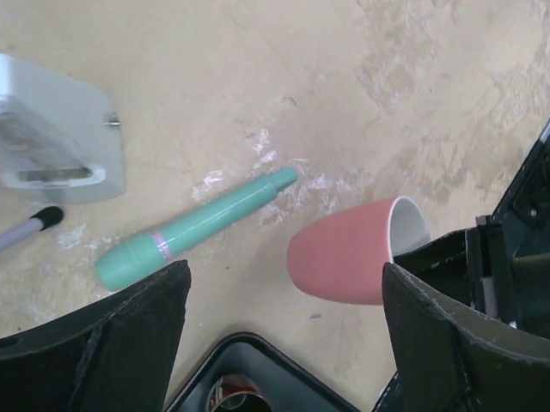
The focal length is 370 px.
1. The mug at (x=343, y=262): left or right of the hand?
right
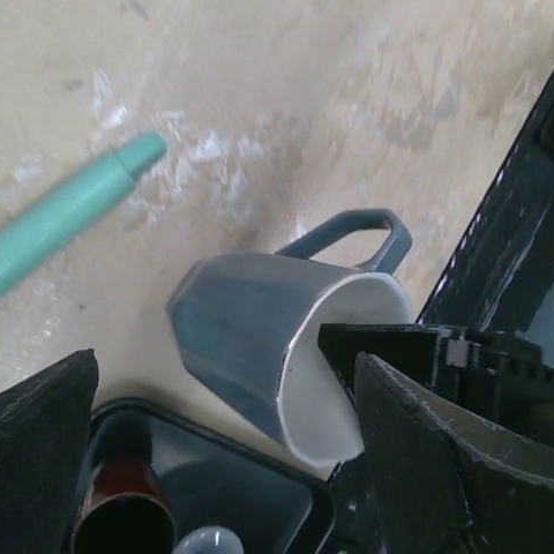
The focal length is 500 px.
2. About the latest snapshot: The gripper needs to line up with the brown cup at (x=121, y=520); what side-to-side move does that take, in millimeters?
left 90 mm
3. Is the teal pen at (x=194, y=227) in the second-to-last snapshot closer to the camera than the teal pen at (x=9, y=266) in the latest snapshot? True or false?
false
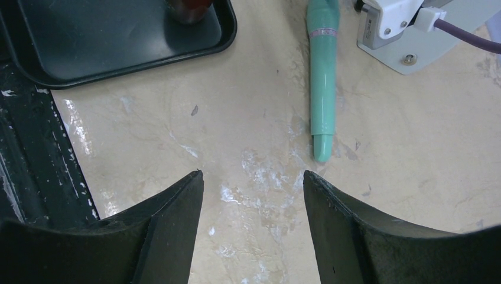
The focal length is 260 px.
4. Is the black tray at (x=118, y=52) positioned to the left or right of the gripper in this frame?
left
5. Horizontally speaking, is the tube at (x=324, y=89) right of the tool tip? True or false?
true
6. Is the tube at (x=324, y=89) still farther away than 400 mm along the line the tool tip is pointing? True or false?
false
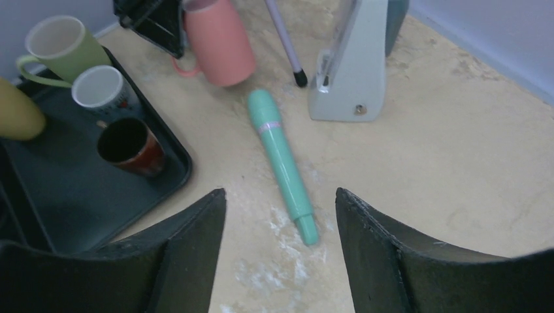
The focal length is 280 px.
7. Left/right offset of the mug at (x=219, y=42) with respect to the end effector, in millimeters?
left 80 mm
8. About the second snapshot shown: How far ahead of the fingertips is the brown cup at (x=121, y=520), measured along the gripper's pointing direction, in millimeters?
33 mm
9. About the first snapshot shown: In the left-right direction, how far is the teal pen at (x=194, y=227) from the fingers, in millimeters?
left 108 mm
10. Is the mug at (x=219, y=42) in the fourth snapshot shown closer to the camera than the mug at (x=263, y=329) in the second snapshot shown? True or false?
false
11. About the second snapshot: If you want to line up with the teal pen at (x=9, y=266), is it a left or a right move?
left
